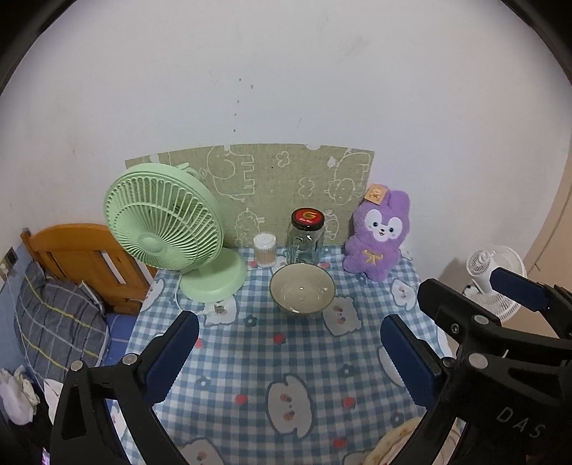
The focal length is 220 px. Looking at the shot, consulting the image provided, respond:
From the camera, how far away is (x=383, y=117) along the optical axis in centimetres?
37.1

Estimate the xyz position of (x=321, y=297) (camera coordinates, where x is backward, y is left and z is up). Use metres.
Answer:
(-0.434, -0.066, -0.095)

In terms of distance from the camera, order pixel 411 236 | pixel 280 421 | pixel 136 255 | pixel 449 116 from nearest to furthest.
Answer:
pixel 280 421
pixel 136 255
pixel 449 116
pixel 411 236

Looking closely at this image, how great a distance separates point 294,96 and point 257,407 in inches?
22.16

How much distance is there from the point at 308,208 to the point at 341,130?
189mm

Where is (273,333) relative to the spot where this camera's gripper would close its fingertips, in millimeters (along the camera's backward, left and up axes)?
(-279, 30, -128)

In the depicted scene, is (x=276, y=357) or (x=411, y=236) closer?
(x=276, y=357)

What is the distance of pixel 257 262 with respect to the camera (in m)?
0.538

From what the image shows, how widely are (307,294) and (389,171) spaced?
0.340 m

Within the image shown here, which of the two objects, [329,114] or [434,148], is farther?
[434,148]

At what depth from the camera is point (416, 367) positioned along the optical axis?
71mm

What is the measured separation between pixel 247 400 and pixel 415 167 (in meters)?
0.610

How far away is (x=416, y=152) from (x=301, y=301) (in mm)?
434

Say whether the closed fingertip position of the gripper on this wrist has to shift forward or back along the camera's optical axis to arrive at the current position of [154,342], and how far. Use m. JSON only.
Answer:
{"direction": "back", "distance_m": 0.052}

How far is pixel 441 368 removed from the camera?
0.199 ft

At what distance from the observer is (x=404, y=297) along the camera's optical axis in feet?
1.524

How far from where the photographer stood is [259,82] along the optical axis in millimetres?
324

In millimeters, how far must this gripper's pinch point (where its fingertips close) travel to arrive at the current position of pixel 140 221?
246

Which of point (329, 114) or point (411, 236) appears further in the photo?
point (411, 236)

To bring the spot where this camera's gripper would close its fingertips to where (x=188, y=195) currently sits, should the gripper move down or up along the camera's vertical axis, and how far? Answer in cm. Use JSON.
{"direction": "up", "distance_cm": 10.5}

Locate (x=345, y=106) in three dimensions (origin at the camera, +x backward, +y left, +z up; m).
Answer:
(-0.359, -0.112, 0.286)

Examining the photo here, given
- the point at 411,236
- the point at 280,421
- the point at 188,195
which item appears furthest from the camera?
the point at 411,236

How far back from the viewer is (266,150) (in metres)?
0.422

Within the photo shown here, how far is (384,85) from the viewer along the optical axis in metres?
0.321

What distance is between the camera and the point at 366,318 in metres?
0.430

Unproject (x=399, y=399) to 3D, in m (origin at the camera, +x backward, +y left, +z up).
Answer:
(-0.293, -0.200, -0.270)

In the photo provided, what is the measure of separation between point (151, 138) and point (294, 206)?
1.245ft
